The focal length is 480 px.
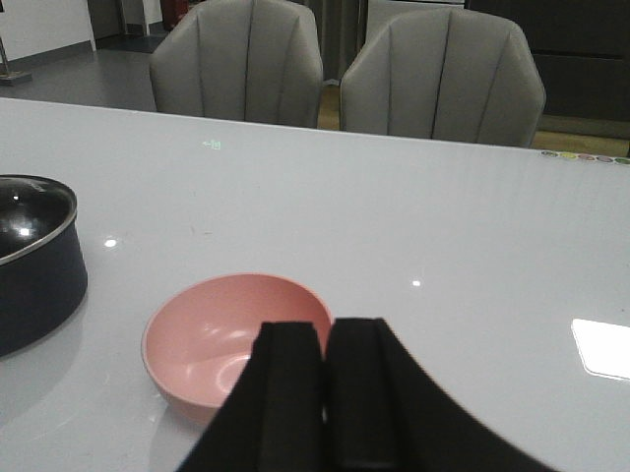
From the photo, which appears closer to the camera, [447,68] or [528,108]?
[528,108]

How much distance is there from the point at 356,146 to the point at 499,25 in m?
0.621

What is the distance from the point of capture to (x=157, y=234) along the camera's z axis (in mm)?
568

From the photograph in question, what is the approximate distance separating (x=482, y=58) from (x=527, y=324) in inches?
36.79

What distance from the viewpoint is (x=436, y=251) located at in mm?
547

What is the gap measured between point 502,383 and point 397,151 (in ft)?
1.622

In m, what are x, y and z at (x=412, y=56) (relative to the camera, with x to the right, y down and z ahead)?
(0.240, -0.433, 1.237)

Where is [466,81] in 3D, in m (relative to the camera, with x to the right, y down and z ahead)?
(0.372, -0.367, 1.227)

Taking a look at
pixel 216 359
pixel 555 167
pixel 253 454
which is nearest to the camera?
pixel 253 454

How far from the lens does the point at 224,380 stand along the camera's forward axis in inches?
14.60

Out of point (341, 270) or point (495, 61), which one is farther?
point (495, 61)

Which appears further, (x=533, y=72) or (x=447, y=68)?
(x=447, y=68)

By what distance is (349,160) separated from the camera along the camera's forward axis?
773 millimetres

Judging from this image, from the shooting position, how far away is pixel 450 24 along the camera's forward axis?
4.049 feet

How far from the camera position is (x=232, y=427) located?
78 mm

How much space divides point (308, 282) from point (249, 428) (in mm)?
414

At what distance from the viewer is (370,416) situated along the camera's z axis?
0.277 ft

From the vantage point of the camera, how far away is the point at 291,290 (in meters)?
0.403

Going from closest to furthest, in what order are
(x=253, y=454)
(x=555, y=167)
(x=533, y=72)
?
(x=253, y=454), (x=555, y=167), (x=533, y=72)

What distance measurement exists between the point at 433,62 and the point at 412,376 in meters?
1.271

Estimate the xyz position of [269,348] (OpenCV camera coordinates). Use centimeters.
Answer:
(-1.0, 2.6, 10.1)

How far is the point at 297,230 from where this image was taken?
580 mm

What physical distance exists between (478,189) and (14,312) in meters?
0.572
